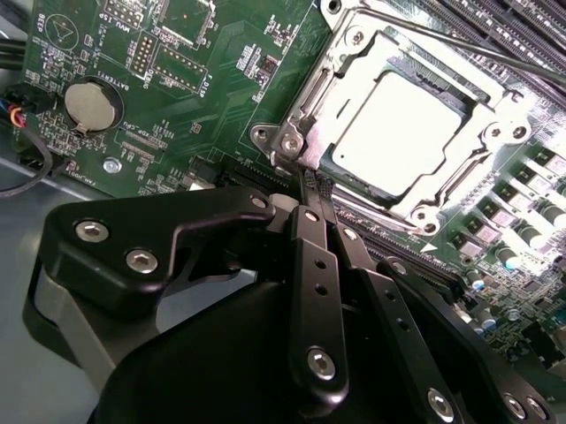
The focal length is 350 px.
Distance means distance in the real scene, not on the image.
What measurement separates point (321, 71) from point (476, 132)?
0.068 meters

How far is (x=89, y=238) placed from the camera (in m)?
0.072

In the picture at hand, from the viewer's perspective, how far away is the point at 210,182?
142 mm

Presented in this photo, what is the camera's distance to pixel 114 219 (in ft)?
0.261

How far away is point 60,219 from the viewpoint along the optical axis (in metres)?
0.073

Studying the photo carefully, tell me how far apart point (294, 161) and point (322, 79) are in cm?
3.6

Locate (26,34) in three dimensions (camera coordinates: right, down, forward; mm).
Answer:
(-106, -73, 144)

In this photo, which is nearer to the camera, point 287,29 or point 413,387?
point 413,387

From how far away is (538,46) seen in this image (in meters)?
0.129

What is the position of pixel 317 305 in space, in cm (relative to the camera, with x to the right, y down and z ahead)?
(0.8, 2.1, 7.8)

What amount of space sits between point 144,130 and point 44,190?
0.170ft

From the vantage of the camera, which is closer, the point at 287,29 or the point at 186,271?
the point at 186,271

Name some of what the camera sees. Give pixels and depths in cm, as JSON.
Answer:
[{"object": "glossy green motherboard", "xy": [221, 79], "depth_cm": 13.9}, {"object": "shinier bare-metal cpu cover", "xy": [354, 54], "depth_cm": 12.8}]

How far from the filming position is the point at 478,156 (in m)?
0.149

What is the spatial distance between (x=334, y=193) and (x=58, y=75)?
0.125 m

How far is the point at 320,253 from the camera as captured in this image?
99 millimetres

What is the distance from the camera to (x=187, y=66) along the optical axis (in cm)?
13.7
